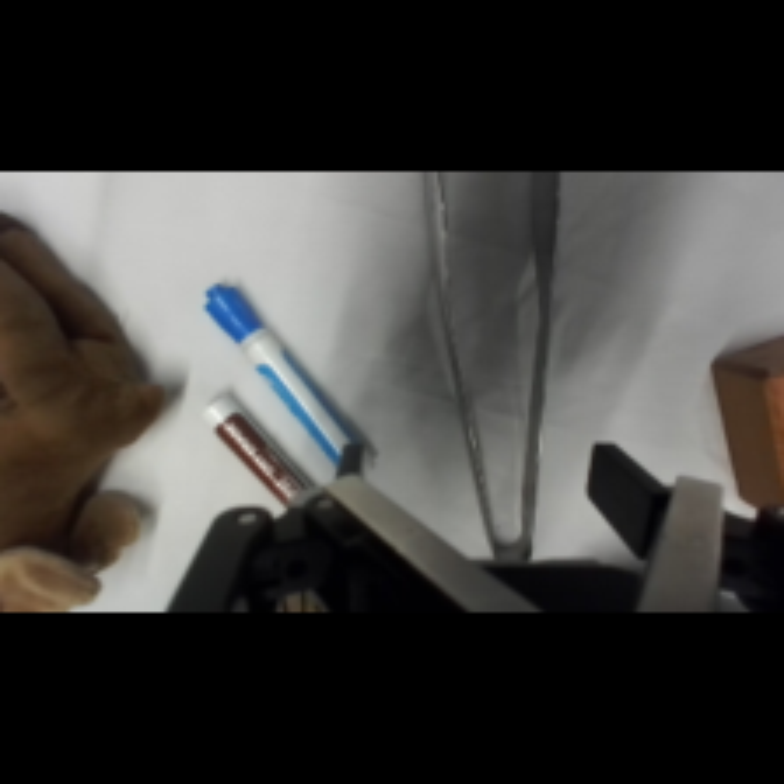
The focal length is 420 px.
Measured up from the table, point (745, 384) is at 2.4 cm.
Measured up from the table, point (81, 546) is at 2.5 cm.
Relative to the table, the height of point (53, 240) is 0.0 cm.
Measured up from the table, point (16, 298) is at 4.0 cm.
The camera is 23.0 cm above the table.
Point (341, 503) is 13.7 cm above the table.
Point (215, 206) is 0.0 cm above the table.
